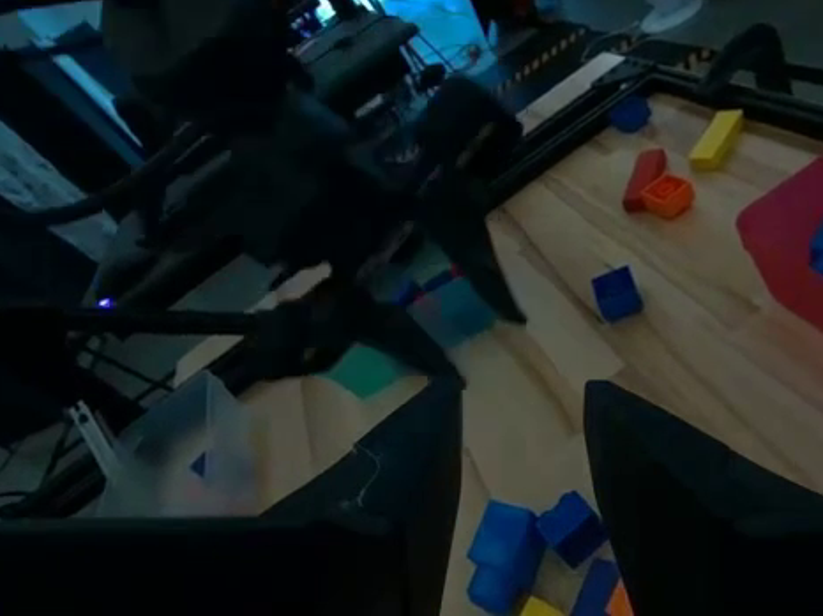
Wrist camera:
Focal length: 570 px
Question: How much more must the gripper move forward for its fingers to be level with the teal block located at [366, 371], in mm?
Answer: Around 377 mm forward.

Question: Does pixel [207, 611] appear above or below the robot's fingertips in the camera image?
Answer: Pixel [207, 611] appears below the robot's fingertips in the camera image.

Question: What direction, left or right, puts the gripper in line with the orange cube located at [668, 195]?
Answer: My answer: right.

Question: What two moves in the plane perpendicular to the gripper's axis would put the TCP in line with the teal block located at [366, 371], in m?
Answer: You'd move 0.111 m to the left and 0.191 m down.

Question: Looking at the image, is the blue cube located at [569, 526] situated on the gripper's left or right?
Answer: Going by the photo, right.

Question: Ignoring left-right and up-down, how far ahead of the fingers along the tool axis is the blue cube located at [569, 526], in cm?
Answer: Roughly 16.2 cm.

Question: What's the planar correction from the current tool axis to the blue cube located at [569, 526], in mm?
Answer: To center the blue cube located at [569, 526] on the tool axis, the gripper moves 43 mm to the right and 178 mm down.

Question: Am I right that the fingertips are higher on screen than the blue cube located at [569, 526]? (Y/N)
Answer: Y.

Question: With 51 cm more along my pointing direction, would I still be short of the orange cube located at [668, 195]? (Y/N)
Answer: N

